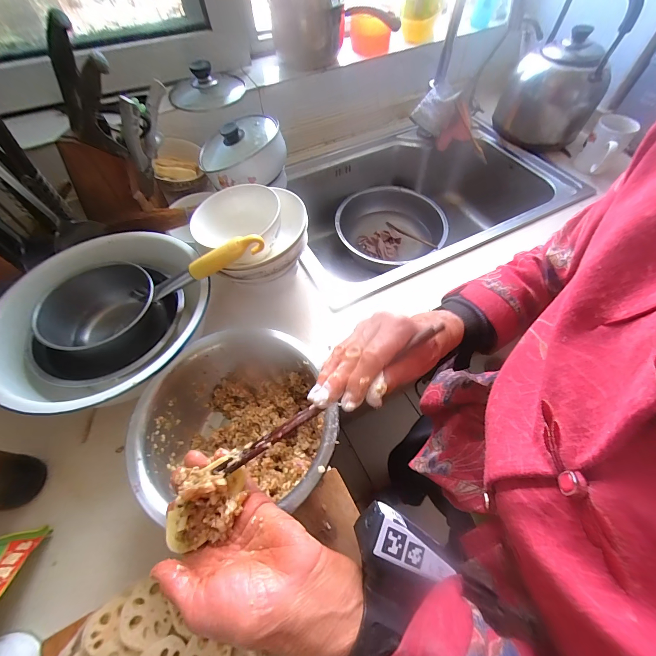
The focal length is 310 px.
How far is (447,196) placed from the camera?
952 millimetres

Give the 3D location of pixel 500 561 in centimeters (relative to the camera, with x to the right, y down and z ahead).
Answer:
(16.3, 22.1, 28.9)

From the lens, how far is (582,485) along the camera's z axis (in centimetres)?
15.6

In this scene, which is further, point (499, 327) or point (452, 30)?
point (452, 30)

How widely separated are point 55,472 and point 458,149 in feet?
3.615

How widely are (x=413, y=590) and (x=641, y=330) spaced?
0.674 feet

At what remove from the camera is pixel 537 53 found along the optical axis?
71.6cm

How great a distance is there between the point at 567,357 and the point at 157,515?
0.371m

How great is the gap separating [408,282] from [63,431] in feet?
1.967

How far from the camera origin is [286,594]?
18.3 cm

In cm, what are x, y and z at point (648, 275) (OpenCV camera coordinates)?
(16.9, -2.8, 16.1)

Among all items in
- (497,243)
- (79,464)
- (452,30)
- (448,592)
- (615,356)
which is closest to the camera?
(615,356)

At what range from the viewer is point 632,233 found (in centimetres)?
16.6

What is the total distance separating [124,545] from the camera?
38.3 cm

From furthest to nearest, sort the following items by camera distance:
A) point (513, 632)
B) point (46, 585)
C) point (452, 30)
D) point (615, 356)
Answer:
1. point (452, 30)
2. point (46, 585)
3. point (513, 632)
4. point (615, 356)

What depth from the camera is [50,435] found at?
44.0cm

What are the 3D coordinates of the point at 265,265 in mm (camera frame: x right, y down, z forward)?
(-93, -93, 454)

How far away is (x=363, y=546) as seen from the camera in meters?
0.201

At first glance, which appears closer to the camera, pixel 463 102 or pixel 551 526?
pixel 551 526

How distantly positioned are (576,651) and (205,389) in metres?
0.426

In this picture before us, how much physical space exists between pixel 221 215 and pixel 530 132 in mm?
809

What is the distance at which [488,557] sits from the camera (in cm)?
29.7

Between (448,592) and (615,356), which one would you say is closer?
(615,356)
